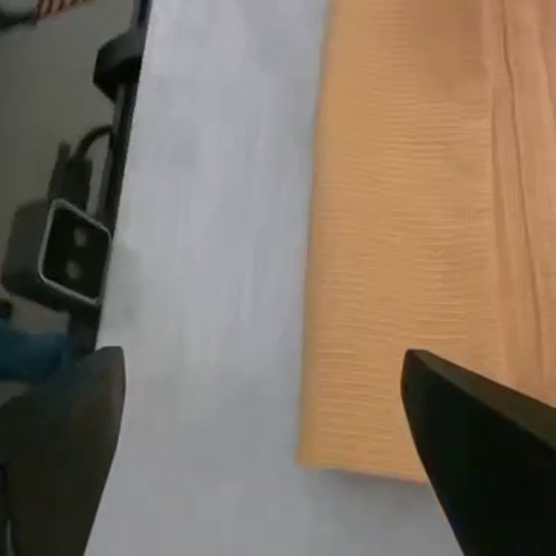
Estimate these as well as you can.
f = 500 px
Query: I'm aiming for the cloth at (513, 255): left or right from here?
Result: right
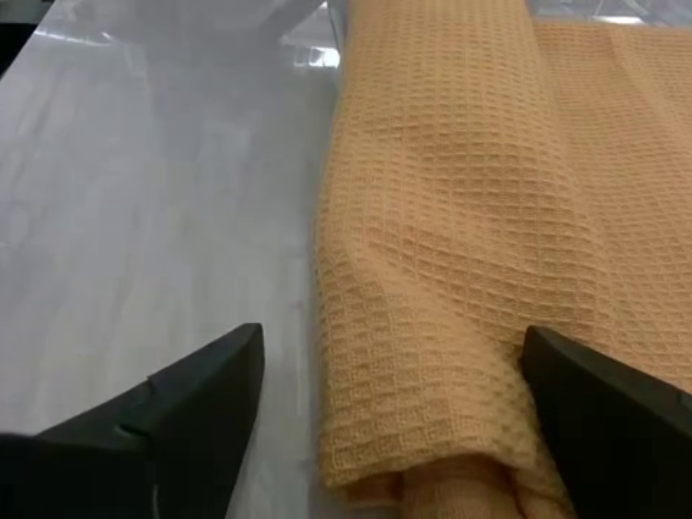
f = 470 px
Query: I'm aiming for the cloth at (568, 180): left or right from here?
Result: right
